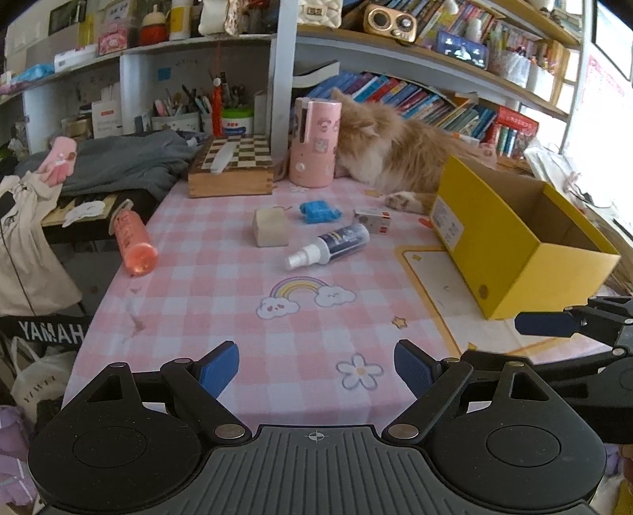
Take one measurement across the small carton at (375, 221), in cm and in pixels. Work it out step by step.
True span ≈ 5.0 cm
Opposite edges: (356, 220), (391, 223)
Span in the image = √((391 − 356)² + (223 − 220)²) = 35 px
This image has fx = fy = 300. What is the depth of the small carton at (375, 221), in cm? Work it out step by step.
Distance = focal length × true span / span in the image = 300 × 5.0 / 35 = 42.9 cm
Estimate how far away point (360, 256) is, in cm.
37.1
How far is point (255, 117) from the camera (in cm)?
64.4
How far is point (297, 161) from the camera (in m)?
0.504
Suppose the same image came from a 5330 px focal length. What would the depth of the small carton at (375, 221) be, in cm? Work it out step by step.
Distance = focal length × true span / span in the image = 5330 × 5.0 / 35 = 761.4 cm
